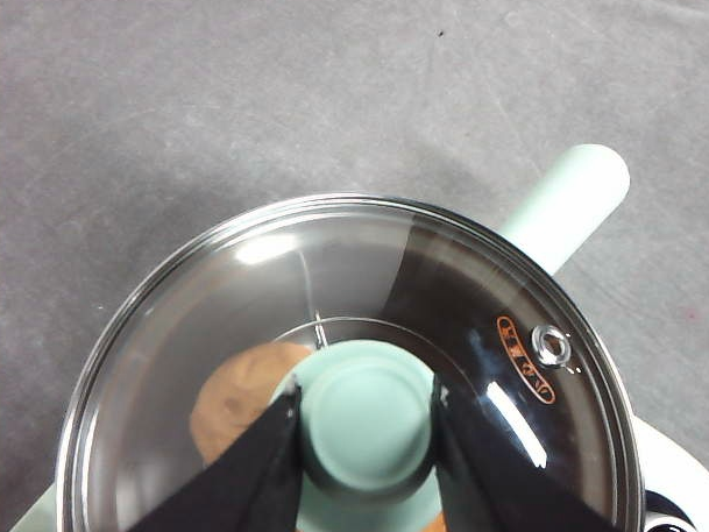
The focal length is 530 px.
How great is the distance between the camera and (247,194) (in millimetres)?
340

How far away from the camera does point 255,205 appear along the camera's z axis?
337 mm

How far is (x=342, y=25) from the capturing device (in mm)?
396

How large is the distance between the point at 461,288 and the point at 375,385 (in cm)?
7.9

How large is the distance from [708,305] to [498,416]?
228 millimetres

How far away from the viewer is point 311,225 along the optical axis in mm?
182

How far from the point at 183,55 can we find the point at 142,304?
27.4 centimetres

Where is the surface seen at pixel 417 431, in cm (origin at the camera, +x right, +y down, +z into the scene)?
(1.3, 3.4, 10.9)

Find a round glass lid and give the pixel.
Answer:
(371, 284)

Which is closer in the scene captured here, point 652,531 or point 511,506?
point 511,506

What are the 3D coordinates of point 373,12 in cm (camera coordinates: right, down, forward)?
(1.4, -19.1, 40.1)

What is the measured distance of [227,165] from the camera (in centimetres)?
34.8

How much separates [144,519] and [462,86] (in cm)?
36.1

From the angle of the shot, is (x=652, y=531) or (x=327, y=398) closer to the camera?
(x=327, y=398)

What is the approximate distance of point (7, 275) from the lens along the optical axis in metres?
0.32

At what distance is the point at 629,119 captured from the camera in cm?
37.1

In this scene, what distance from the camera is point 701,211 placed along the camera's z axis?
345mm

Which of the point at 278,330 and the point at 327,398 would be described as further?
the point at 278,330
